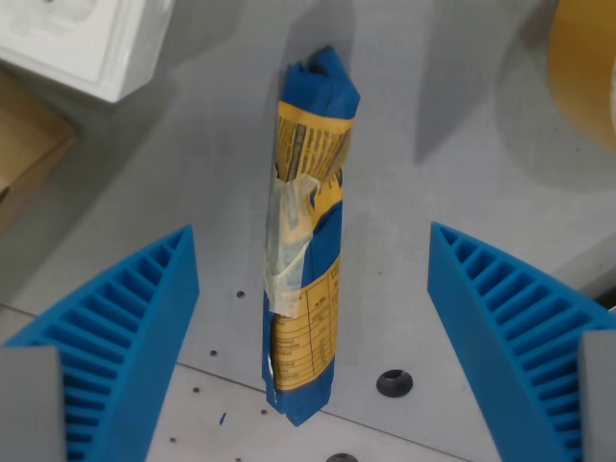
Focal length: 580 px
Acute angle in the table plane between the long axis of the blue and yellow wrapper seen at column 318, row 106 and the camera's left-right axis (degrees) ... 88°
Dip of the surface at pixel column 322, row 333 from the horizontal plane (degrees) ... 53°
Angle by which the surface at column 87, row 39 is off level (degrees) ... 8°
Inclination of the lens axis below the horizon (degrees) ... 64°
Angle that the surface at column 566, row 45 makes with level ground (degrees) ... 89°
